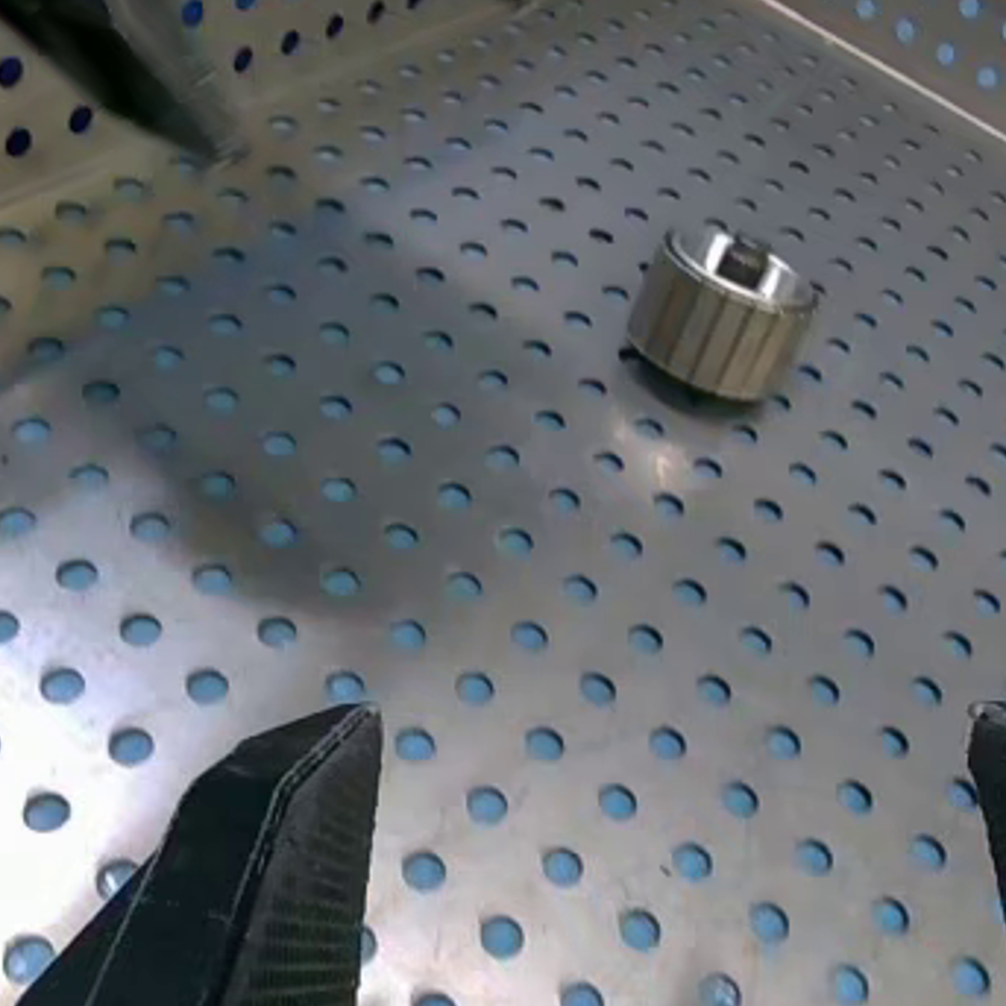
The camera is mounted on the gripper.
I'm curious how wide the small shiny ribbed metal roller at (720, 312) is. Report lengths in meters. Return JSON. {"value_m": 0.034}
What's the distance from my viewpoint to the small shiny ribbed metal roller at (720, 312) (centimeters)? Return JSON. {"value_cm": 22.3}
